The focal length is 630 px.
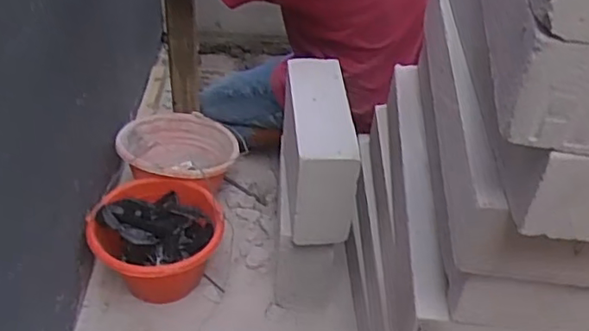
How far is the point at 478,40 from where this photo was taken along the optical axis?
35.21 inches

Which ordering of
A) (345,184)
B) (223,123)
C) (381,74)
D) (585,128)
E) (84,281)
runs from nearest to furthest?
(585,128)
(345,184)
(84,281)
(381,74)
(223,123)

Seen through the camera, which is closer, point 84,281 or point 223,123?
point 84,281

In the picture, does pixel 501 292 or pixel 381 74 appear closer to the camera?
pixel 501 292

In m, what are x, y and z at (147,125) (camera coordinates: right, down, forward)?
(-0.326, -0.089, 1.390)

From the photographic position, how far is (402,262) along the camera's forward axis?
4.184 feet

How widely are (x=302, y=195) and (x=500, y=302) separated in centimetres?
40.6

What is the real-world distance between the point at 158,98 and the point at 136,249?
2.198 ft

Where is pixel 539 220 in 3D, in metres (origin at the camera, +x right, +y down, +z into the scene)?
(0.220, 0.049, 0.563)

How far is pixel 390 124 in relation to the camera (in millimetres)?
1252

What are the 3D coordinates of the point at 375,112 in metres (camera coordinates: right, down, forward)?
(0.161, -0.106, 1.252)

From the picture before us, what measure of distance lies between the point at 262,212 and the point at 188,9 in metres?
0.48

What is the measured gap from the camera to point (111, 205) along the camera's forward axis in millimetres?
1167

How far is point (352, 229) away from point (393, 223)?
177 millimetres

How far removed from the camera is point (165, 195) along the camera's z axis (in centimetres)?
121.8

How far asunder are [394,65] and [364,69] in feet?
0.19

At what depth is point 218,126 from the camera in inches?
55.06

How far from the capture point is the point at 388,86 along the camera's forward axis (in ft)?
4.21

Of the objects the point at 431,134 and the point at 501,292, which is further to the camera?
the point at 431,134

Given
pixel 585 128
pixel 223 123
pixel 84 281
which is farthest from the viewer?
pixel 223 123

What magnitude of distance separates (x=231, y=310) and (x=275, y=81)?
20.94 inches

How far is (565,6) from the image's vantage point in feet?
1.45

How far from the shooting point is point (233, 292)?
1.25 metres
